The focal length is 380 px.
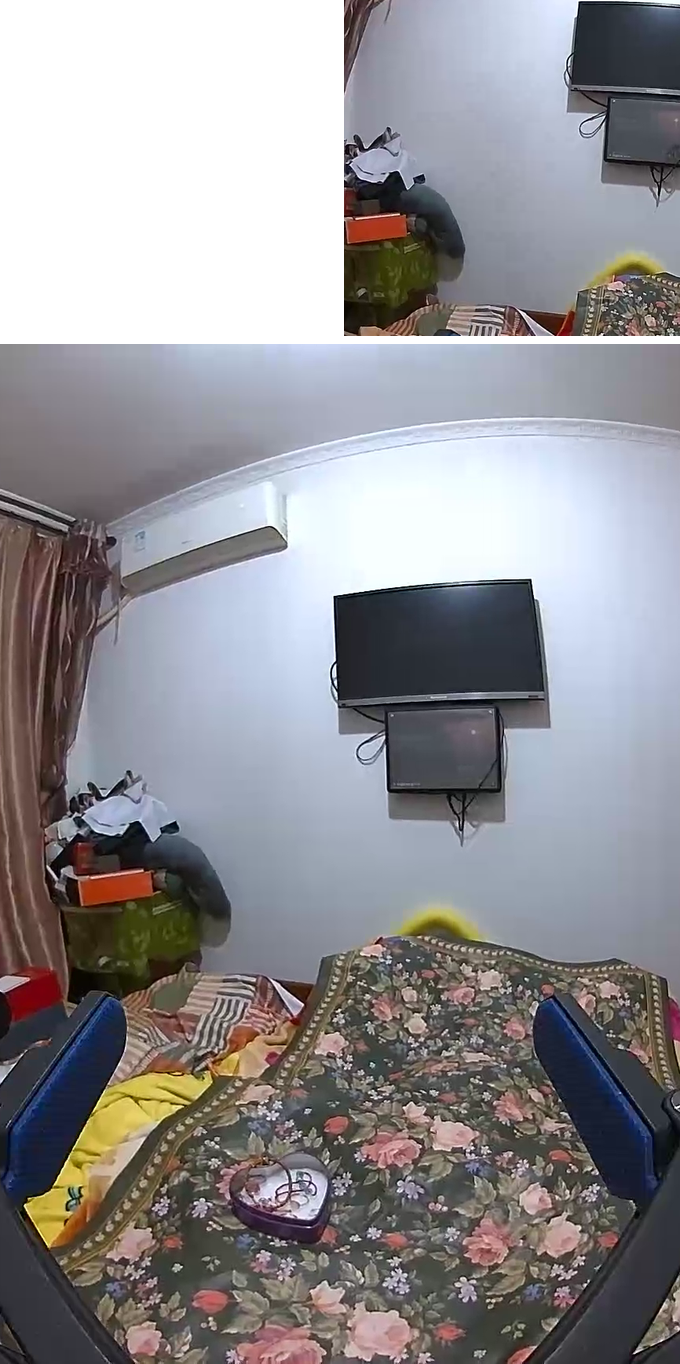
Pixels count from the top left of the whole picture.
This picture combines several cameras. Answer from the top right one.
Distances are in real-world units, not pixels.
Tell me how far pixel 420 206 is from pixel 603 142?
2.884 ft

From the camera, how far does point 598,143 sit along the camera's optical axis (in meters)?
1.720

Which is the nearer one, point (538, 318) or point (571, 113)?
point (538, 318)

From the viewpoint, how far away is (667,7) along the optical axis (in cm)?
155.7

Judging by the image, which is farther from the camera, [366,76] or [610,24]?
[366,76]

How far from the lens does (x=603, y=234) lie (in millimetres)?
1715

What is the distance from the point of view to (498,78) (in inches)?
74.28

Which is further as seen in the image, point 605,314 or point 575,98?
point 575,98

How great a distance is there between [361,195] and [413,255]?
14.71 inches

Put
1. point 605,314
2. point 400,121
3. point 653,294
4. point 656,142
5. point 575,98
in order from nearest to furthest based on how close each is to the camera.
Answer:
point 605,314 < point 653,294 < point 656,142 < point 575,98 < point 400,121

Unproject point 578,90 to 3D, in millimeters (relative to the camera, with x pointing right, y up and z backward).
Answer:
(287, 353, -1709)

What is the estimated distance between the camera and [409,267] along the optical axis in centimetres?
169.9

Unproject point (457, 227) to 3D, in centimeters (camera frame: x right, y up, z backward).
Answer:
(-27.0, -28.0, -185.0)

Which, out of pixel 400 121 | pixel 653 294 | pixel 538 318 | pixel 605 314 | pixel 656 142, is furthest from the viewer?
pixel 400 121

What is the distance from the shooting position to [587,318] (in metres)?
0.851

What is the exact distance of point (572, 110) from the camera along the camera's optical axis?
1.762 m

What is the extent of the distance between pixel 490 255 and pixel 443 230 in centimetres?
27.5

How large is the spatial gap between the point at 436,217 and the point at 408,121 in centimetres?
59.0

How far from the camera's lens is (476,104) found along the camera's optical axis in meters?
1.922

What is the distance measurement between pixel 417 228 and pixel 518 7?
1174 millimetres

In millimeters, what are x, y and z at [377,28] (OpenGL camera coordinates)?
(-878, 861, -2176)

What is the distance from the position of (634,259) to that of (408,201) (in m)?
1.060

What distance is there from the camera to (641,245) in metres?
1.656
